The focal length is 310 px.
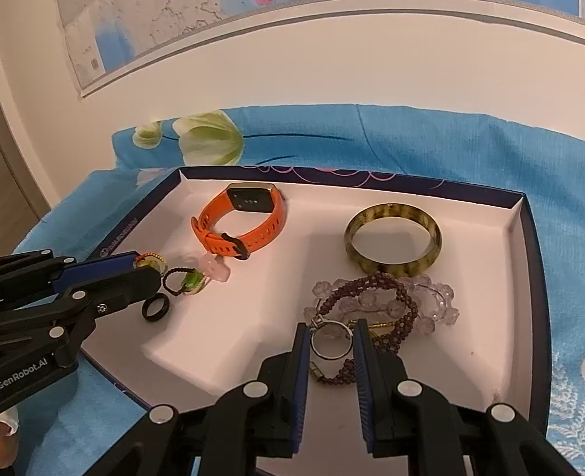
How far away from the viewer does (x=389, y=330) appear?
0.14 m

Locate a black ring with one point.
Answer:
(155, 309)

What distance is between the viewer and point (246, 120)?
331 millimetres

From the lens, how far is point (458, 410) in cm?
6.5

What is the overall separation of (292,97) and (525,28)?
24.1 centimetres

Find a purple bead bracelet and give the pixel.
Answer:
[377,290]

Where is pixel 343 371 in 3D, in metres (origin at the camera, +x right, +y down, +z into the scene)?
(0.023, 0.063, 0.134)

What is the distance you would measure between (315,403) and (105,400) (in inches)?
5.31

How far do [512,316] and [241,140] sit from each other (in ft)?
1.06

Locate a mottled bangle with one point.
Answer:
(392, 238)

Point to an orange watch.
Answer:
(242, 224)

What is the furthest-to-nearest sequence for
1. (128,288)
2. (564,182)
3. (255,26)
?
(255,26), (564,182), (128,288)

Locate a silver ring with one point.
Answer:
(330, 344)

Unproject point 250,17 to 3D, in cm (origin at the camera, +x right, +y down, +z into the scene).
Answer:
(-5.1, -22.9, 25.9)

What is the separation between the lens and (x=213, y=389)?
0.14 meters

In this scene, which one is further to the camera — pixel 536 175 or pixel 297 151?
pixel 297 151

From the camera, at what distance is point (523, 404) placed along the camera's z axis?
8.7cm

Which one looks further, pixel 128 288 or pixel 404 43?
pixel 404 43

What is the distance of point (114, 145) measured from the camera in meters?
0.49

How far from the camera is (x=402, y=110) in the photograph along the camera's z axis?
0.821 feet

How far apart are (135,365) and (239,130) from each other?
27.2 centimetres

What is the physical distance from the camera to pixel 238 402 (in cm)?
7.2
